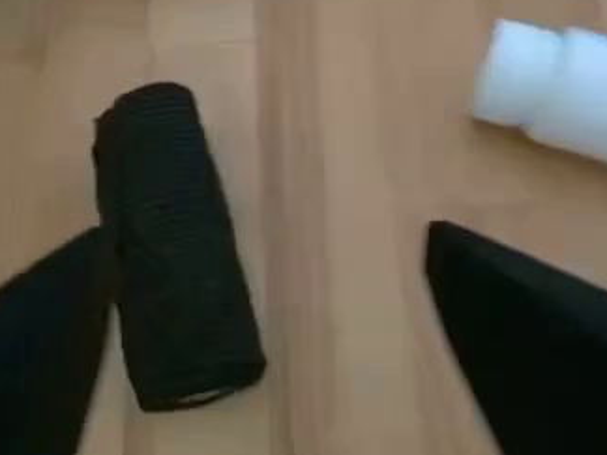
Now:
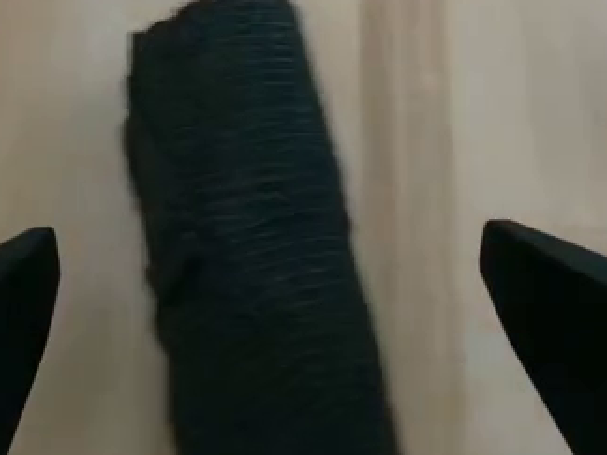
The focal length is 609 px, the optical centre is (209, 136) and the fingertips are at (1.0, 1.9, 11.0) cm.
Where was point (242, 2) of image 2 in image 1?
[152, 91]
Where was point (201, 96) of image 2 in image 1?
[124, 151]
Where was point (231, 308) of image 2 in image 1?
[141, 266]
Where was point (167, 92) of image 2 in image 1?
[108, 151]
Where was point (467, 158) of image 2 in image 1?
[336, 173]
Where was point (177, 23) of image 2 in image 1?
[115, 109]
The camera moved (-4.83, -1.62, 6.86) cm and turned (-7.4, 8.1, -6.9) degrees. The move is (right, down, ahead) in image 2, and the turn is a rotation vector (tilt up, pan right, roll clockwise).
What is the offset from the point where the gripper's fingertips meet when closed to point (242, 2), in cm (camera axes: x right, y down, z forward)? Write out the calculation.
Match in image 1: (152, 91)
Lens distortion: small
Without the rotation = (152, 91) rotated by (7.4, -8.1, 6.9) degrees = (73, -3)
Parallax in x = 73 - 242 = -169 px
Pixels from centre = 73 - 209 = -136 px
Depth = (focal length · move right - pixels from centre · move ahead) / parallax = (609 · (-4.83) - (-136) · 6.86) / (-169) = (-2941.47 - (-932.96)) / (-169) = -2008.51 / (-169) = 11.9 cm
Right of the camera = (x - centre x) · depth / focal length = (242 - 209) · 11.9 / 609 = 0.6 cm
Down from the camera = (y - centre y) · depth / focal length = (2 - 136) · 11.9 / 609 = -2.6 cm
From the fingertips = (right, down, depth) - fingertips = (0.6, -2.6, 11.9) - (1.0, 1.9, 11.0) = (-0.4, -4.5, 0.9) cm
Between the fingers? no
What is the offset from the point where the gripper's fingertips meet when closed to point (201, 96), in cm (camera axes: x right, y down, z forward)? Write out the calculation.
Match in image 1: (124, 151)
Lens distortion: small
Without the rotation = (124, 151) rotated by (7.4, -8.1, 6.9) degrees = (37, 55)
Parallax in x = 37 - 201 = -164 px
Pixels from centre = 37 - 209 = -172 px
Depth = (focal length · move right - pixels from centre · move ahead) / parallax = (609 · (-4.83) - (-172) · 6.86) / (-164) = (-2941.47 - (-1179.92)) / (-164) = -1761.55 / (-164) = 10.7 cm
Right of the camera = (x - centre x) · depth / focal length = (201 - 209) · 10.7 / 609 = -0.1 cm
Down from the camera = (y - centre y) · depth / focal length = (96 - 136) · 10.7 / 609 = -0.7 cm
From the fingertips = (right, down, depth) - fingertips = (-0.1, -0.7, 10.7) - (1.0, 1.9, 11.0) = (-1.1, -2.6, -0.3) cm
Between the fingers? no
